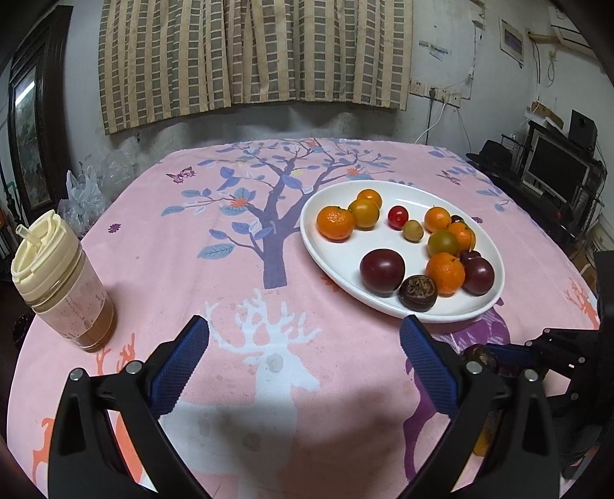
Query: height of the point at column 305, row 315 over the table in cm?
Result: 0.0 cm
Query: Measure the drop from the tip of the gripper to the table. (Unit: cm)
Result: 6.3 cm
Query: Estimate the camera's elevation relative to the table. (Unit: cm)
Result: 17.6 cm
